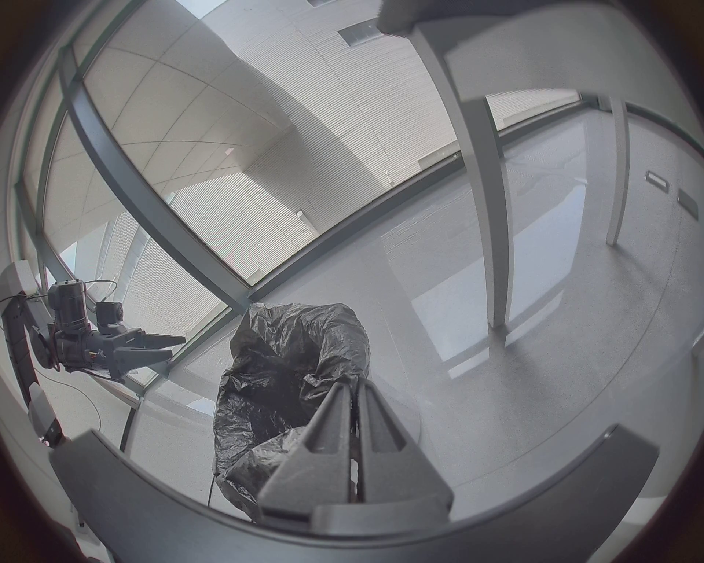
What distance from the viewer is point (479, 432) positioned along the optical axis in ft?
0.623

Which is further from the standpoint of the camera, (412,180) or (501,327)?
(412,180)

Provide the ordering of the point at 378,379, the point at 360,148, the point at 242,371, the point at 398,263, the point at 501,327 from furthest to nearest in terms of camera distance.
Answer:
the point at 360,148
the point at 398,263
the point at 378,379
the point at 501,327
the point at 242,371

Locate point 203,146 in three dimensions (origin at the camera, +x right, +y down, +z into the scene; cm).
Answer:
(-65.2, -60.0, 58.8)

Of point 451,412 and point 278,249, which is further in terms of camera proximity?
point 278,249

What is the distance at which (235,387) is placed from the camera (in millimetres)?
192

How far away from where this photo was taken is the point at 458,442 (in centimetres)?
19.7

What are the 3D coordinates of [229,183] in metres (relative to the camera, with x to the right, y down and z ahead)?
(-0.517, -0.425, 0.667)

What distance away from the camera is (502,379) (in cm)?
21.8

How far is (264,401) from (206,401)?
0.740m

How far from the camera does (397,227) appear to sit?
645 millimetres

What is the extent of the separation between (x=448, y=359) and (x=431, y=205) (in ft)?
1.765

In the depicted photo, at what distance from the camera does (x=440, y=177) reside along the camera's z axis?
0.687m

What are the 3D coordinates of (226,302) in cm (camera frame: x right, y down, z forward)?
(-59.5, 9.3, 80.2)

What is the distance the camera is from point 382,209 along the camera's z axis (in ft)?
2.416

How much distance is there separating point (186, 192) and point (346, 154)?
0.746 metres

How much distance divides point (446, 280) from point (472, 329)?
0.438 feet

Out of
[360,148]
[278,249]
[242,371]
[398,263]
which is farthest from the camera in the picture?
[278,249]

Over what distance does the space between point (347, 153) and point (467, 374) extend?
31.83 inches

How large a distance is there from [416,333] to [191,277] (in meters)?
1.080

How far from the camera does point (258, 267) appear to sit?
34.60 inches

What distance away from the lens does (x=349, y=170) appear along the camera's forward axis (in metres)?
0.708
